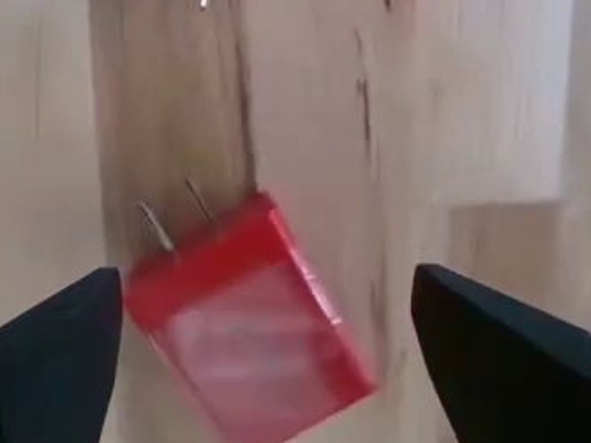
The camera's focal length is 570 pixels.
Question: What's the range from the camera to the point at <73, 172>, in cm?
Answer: 15.6

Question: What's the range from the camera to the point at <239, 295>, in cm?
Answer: 14.5

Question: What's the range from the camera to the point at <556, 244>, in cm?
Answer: 17.9

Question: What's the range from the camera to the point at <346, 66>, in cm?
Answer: 16.0

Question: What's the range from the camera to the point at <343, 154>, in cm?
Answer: 16.5

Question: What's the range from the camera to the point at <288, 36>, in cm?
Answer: 15.6

